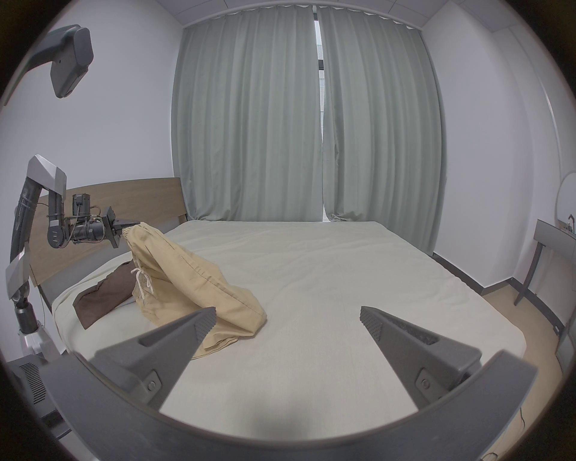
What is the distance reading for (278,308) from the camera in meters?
0.45

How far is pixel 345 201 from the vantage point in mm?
1365

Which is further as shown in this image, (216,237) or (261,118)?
(261,118)

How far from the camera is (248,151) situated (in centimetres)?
128.8

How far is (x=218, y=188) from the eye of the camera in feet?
4.69

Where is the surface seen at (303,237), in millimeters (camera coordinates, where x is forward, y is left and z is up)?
(1033, -102, -44)

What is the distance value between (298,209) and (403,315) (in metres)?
1.21

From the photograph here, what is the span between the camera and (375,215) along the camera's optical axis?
1.42 metres

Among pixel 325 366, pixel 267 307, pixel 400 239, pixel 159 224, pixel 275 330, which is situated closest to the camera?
pixel 325 366

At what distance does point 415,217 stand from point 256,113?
1.82m

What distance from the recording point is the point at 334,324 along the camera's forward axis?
14.85 inches

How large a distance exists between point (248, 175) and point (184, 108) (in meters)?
1.02

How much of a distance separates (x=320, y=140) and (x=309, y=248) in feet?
3.20

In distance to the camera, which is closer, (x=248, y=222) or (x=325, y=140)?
(x=325, y=140)

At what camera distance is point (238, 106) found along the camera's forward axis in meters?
1.16

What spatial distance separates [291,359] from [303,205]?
4.200 ft

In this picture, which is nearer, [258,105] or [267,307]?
[267,307]

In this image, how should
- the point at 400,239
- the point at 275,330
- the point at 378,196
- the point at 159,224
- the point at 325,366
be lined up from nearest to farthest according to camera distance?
the point at 325,366
the point at 275,330
the point at 400,239
the point at 159,224
the point at 378,196

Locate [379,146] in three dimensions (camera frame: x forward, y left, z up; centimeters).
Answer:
(119.0, -84.0, 76.9)

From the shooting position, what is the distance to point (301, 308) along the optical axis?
44.3 cm

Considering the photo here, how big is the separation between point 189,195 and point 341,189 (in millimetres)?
1525

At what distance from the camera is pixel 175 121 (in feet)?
3.82

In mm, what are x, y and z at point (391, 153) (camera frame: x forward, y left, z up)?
(1185, -966, 719)
